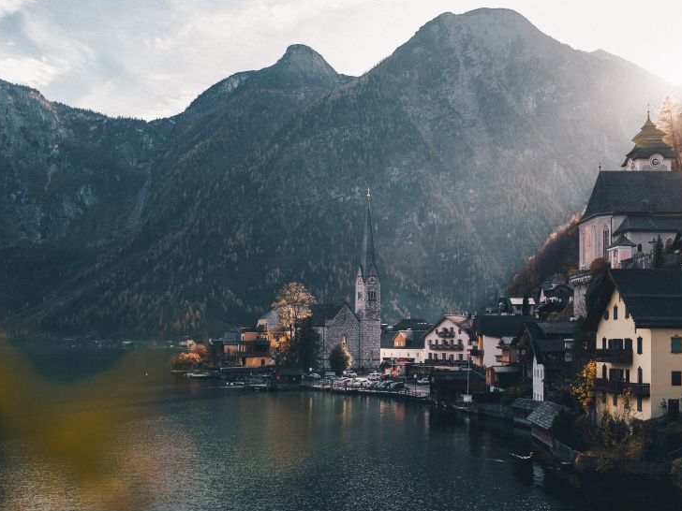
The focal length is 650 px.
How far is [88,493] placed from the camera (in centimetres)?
5557

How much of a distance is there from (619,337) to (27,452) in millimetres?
65385

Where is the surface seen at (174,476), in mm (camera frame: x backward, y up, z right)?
(-61698, -21080, -15764)

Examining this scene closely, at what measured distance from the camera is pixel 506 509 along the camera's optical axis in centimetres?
4768

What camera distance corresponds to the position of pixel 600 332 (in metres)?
67.8

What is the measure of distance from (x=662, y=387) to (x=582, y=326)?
16554mm

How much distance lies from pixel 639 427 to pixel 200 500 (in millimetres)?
38154

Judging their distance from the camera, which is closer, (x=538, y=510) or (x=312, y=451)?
(x=538, y=510)

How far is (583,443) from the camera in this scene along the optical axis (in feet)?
208

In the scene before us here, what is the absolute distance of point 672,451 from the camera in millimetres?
51352

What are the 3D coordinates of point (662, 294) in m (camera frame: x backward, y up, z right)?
(-59.73, -3.65, 30.14)

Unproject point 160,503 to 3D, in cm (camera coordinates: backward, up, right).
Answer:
(-5227, -1998, -1449)

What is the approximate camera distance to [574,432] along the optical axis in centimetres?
6601

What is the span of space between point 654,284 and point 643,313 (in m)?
4.76

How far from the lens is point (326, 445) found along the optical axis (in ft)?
253

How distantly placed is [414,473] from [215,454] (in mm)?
23913

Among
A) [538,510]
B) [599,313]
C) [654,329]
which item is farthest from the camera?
[599,313]

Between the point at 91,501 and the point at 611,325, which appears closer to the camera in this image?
the point at 91,501

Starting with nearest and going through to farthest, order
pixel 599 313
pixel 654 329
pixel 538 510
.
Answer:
pixel 538 510 < pixel 654 329 < pixel 599 313

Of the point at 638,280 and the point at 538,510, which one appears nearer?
the point at 538,510

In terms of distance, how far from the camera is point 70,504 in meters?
51.9

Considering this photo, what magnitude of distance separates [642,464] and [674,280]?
61.7ft

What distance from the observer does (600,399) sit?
65635mm
